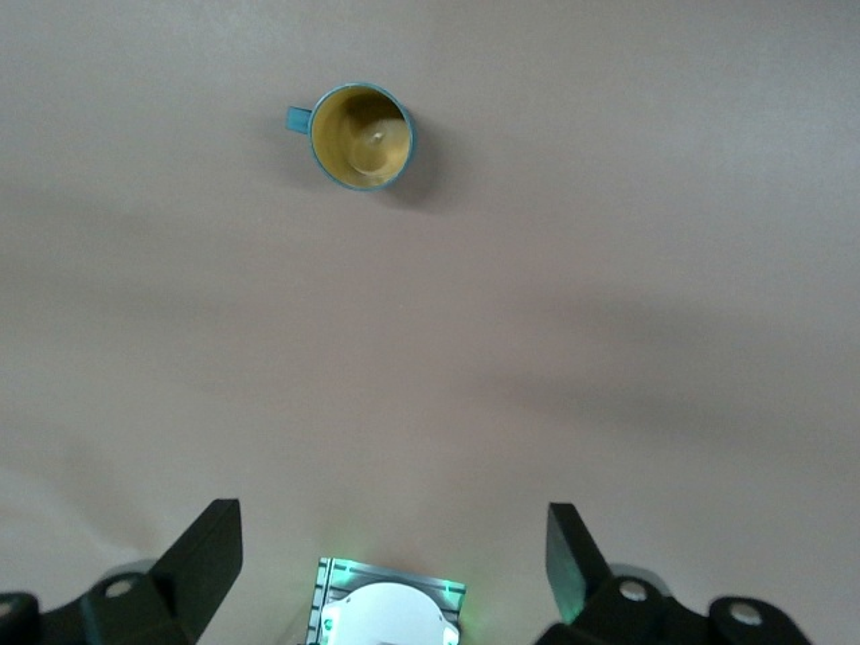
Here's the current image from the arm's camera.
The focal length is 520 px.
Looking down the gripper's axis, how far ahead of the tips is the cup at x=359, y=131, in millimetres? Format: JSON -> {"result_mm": 361}
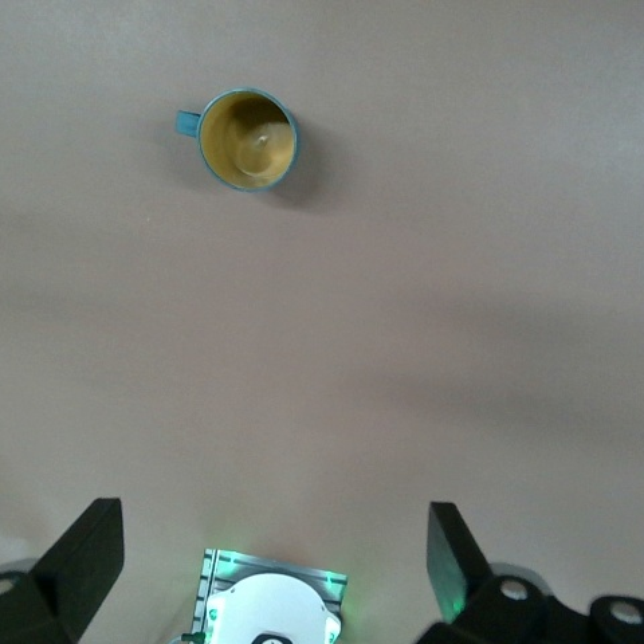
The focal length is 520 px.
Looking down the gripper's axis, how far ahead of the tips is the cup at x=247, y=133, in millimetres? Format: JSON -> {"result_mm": 378}
